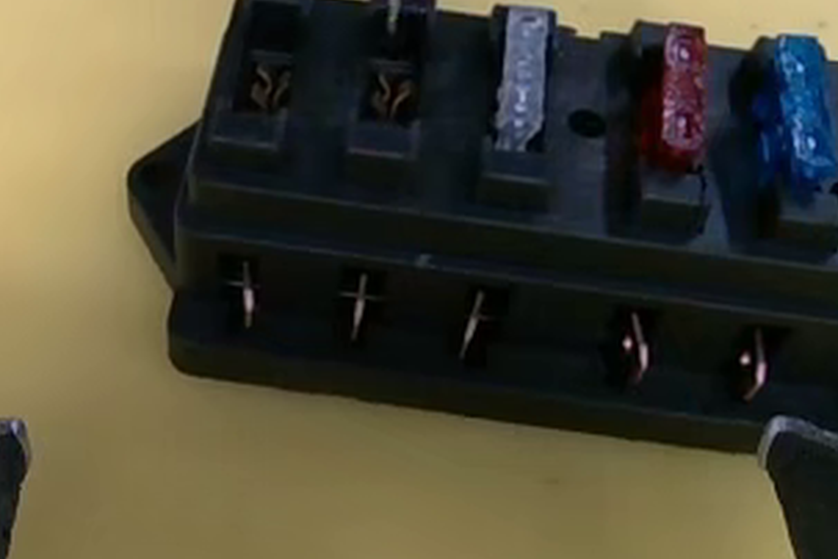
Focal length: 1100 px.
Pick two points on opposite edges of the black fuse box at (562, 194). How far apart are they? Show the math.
Physical size ≈ 4.9 cm
Opposite edges: (531, 420), (584, 36)
Size in pixels = √((584 - 531)² + (420 - 36)²) = 388 px
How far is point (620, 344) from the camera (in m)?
0.13
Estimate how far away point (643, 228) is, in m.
0.12
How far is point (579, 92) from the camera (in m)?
0.13
